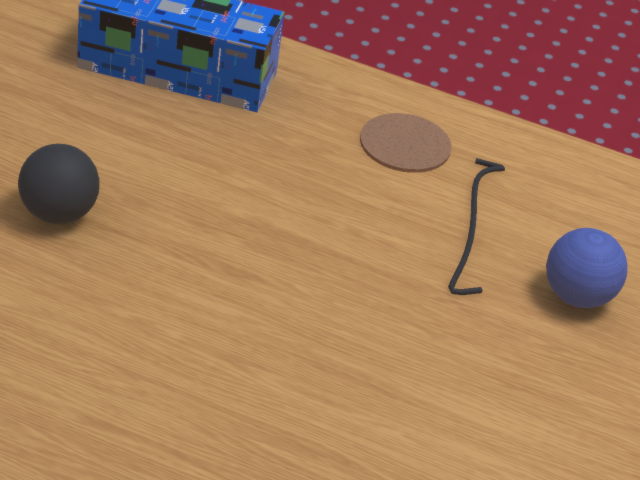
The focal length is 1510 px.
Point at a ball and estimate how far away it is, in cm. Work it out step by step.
Pixel: (58, 183)
Endpoints: (18, 184), (99, 184)
Apparent size = 99 − 18 = 81 px
Physical size ≈ 6.5 cm
Distance = focal length × physical size / apparent size = 1510 × 6.5 / 81 = 121.2 cm
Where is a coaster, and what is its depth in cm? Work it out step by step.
Pixel: (405, 142)
Endpoints: (361, 131), (449, 153)
Apparent size = √((449 − 361)² + (153 − 131)²) = 91 px
Physical size ≈ 8.5 cm
Distance = focal length × physical size / apparent size = 1510 × 8.5 / 91 = 141.0 cm
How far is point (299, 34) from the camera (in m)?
2.796
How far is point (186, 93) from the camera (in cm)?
142.2
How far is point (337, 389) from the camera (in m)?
1.159
